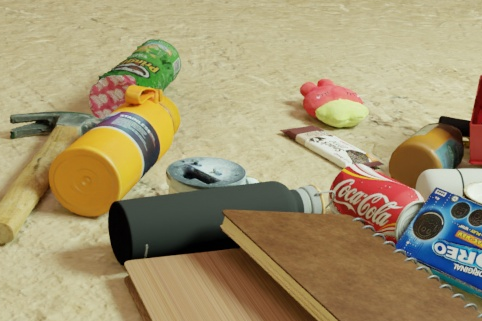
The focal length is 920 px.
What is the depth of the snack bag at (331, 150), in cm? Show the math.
Edges: (281, 130), (382, 167)
True span parallel to the image plane: about 14.1 cm
Span in pixels = sqrt((382 - 281)^2 + (167 - 130)^2) = 108 px
Distance from the camera = focal length * true span / span in pixels = 920 * 14.1 / 108 = 120.1 cm
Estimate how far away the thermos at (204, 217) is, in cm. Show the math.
Edges: (109, 234), (323, 201)
True span parallel to the image plane: about 21.4 cm
Span in pixels = sqrt((323 - 109)^2 + (234 - 201)^2) = 217 px
Distance from the camera = focal length * true span / span in pixels = 920 * 21.4 / 217 = 90.7 cm
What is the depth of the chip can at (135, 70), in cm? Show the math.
Edges: (92, 114), (175, 48)
True span parallel to the image plane: about 14.7 cm
Span in pixels = sqrt((175 - 92)^2 + (114 - 48)^2) = 106 px
Distance from the camera = focal length * true span / span in pixels = 920 * 14.7 / 106 = 127.6 cm
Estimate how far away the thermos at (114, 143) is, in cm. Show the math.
Edges: (61, 205), (171, 100)
True span parallel to the image plane: about 16.9 cm
Span in pixels = sqrt((171 - 61)^2 + (205 - 100)^2) = 152 px
Distance from the camera = focal length * true span / span in pixels = 920 * 16.9 / 152 = 102.3 cm
